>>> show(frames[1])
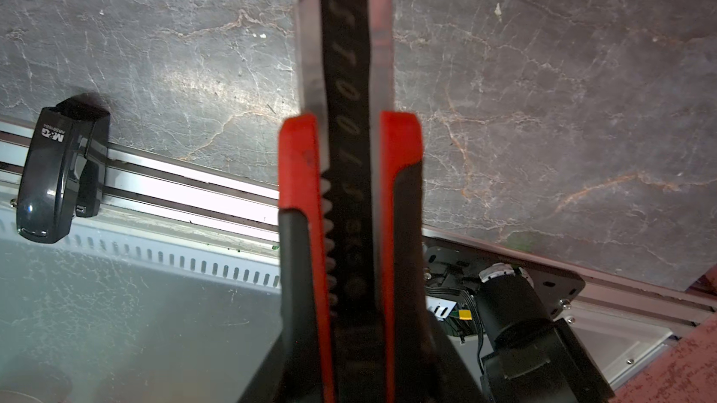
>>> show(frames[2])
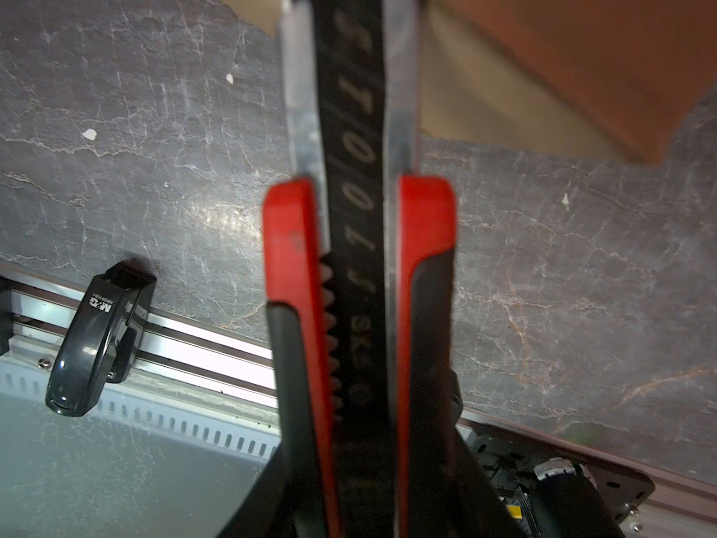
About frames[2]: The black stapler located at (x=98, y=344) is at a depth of 20.8 cm.
